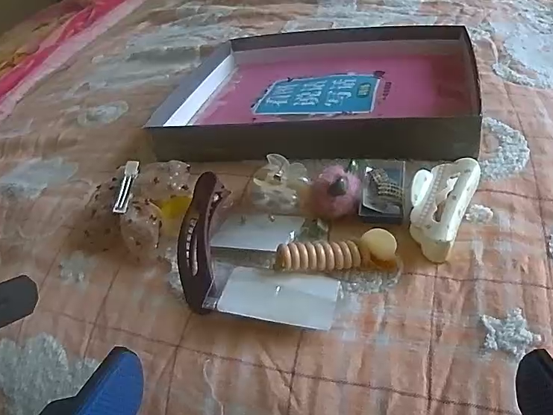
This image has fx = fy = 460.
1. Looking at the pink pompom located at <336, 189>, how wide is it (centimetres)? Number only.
3.4
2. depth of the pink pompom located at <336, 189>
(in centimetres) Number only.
31.4
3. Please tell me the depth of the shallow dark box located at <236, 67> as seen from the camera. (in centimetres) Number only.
56.3
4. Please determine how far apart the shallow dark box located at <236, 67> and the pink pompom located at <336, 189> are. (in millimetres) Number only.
333
